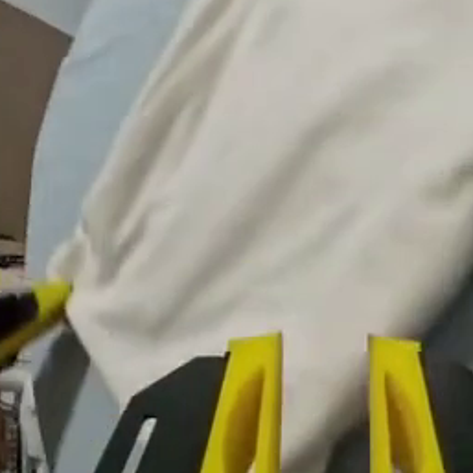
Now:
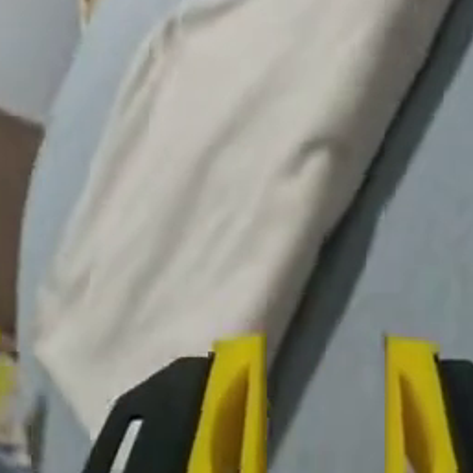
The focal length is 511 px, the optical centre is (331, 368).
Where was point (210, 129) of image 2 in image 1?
[317, 104]
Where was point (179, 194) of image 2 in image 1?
[269, 171]
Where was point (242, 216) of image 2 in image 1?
[361, 226]
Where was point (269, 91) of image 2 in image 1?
[402, 79]
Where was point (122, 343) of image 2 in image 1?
[182, 329]
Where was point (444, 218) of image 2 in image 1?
out of view
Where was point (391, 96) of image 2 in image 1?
out of view
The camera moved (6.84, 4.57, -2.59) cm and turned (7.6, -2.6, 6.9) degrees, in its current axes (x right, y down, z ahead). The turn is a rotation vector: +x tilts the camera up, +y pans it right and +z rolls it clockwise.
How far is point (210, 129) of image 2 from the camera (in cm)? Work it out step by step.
Same point in image 1: (317, 104)
Lens distortion: too large to triangulate
Depth by eye ≈ 31.1 cm
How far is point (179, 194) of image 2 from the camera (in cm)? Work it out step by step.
Same point in image 1: (269, 171)
Lens distortion: too large to triangulate
Depth by eye ≈ 32.6 cm
